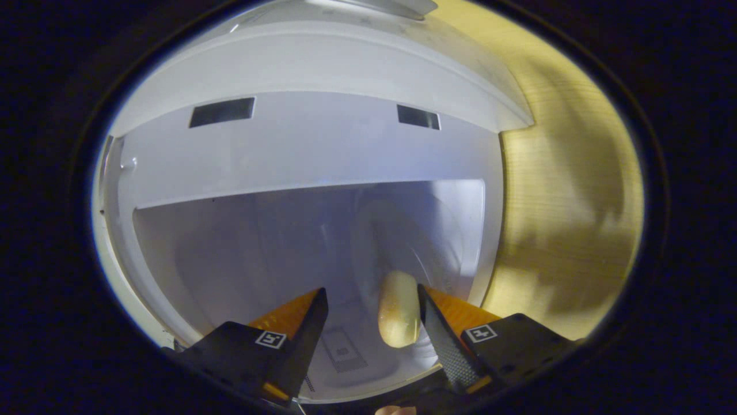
What distance separates the spot at (403,278) from the spot at (464,331)? (in m) Number only.
0.073

The spot at (466,162) and the spot at (464,266): which is further from the camera?
spot at (464,266)

Let me know the depth of the spot at (403,278). (in m) Number only.
0.134

